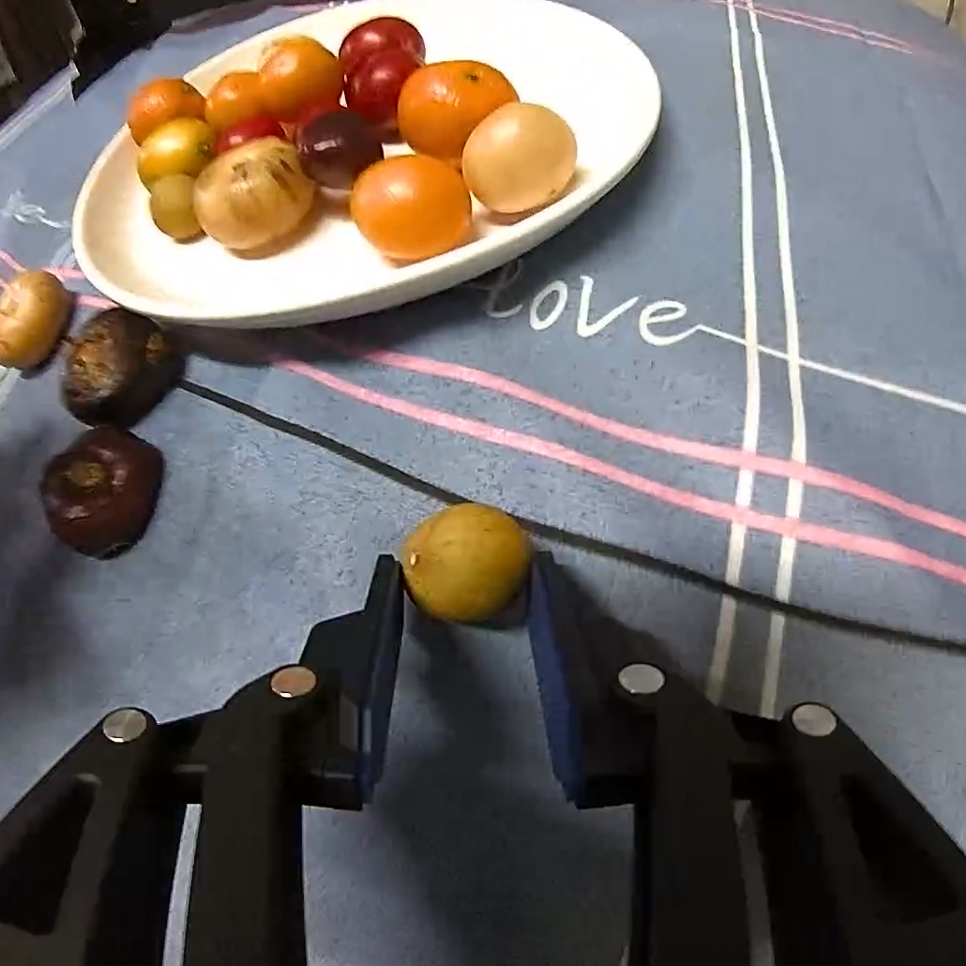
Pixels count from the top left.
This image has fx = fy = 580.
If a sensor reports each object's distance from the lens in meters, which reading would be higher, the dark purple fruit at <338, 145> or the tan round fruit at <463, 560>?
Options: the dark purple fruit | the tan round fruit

the dark purple fruit

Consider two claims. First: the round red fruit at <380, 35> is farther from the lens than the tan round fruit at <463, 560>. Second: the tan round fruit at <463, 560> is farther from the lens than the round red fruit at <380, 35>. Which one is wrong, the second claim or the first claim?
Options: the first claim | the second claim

the second claim

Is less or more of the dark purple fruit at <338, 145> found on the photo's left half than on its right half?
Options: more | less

more

